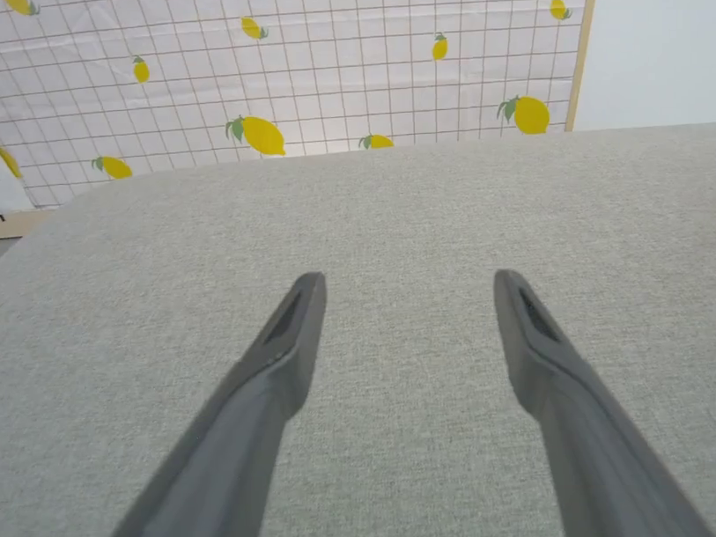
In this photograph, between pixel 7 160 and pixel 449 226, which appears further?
pixel 7 160

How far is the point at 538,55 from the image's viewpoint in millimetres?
835

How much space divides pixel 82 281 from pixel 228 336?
0.463 ft

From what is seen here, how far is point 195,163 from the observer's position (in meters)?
0.990

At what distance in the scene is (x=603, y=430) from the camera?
64 mm

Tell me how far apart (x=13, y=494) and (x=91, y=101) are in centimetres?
92.6

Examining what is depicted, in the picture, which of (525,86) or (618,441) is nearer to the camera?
(618,441)

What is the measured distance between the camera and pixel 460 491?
17.1 cm

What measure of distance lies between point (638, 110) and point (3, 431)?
4.431 ft

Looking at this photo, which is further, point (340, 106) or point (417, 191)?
point (340, 106)

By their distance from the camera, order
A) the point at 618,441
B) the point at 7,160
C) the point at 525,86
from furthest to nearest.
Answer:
the point at 7,160, the point at 525,86, the point at 618,441

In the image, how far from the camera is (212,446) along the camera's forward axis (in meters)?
0.064

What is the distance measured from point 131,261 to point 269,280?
11.8 centimetres

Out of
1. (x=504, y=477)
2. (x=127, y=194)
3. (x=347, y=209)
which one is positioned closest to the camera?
(x=504, y=477)

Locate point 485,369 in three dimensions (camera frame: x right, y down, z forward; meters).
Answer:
(0.062, 0.049, 0.207)

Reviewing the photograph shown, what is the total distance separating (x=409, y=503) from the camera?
0.170 meters

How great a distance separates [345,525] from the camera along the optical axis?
0.168 metres

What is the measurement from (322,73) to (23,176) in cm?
72.8

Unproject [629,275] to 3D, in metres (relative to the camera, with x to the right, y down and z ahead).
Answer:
(0.160, 0.004, 0.241)

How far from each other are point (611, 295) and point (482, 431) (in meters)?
0.114

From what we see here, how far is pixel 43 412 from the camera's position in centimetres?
22.7

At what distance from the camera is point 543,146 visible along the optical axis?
0.409 m

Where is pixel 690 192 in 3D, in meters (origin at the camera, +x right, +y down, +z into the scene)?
(0.255, -0.058, 0.304)
